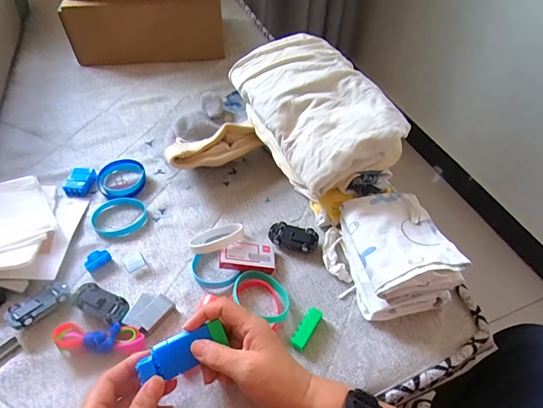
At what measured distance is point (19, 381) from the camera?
36.8cm

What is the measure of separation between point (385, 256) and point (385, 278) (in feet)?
0.081

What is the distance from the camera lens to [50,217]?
0.478m

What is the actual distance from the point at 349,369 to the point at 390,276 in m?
0.112

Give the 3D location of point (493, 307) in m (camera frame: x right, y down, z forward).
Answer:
(0.574, 0.267, 0.934)

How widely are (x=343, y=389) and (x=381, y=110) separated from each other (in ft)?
0.992

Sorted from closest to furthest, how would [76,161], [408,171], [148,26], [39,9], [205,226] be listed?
[205,226]
[76,161]
[148,26]
[39,9]
[408,171]

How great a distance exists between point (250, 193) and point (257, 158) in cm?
7.8

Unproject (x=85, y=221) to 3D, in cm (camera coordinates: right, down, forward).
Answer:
(-25.6, 2.5, 49.7)

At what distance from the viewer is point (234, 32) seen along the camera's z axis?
876 millimetres

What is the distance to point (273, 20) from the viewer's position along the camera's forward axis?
3.940 feet

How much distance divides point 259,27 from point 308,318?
748mm

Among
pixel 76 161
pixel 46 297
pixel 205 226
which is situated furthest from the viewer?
pixel 76 161

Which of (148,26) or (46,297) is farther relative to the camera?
(148,26)

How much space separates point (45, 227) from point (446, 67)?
3.082 feet

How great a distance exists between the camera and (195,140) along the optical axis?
0.563 m

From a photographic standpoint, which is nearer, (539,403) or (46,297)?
(539,403)

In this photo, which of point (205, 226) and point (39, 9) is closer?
point (205, 226)

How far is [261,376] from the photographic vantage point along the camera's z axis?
319 millimetres

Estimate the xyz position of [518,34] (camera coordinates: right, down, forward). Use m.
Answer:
(0.371, -0.254, 0.542)

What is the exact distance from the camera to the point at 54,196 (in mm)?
516

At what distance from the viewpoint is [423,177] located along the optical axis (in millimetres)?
1212

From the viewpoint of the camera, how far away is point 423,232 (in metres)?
0.407
